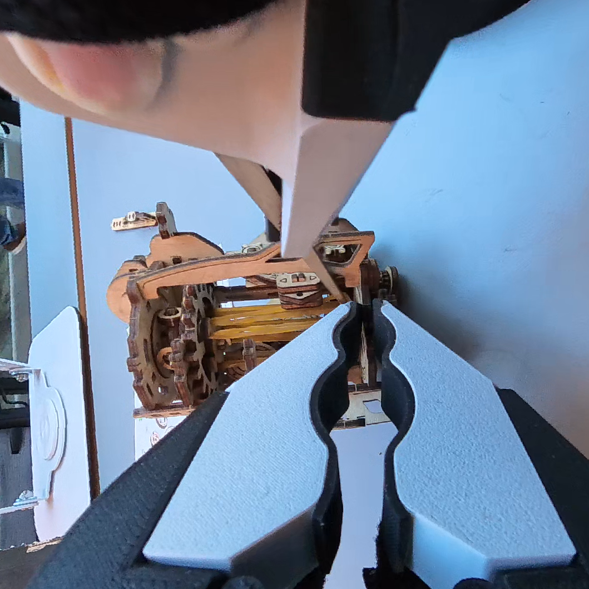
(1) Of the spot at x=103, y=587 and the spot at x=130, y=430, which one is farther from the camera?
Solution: spot at x=130, y=430
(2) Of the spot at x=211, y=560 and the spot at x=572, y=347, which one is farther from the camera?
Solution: spot at x=572, y=347
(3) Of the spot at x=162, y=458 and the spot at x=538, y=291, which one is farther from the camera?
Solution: spot at x=538, y=291
